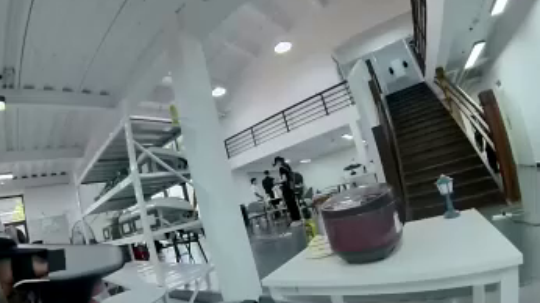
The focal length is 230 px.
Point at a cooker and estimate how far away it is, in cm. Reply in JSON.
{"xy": [364, 224], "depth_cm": 68.9}
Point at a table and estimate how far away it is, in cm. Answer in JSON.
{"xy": [450, 250], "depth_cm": 59.8}
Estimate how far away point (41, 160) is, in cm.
343.7
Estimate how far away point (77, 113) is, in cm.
285.6
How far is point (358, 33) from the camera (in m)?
6.313
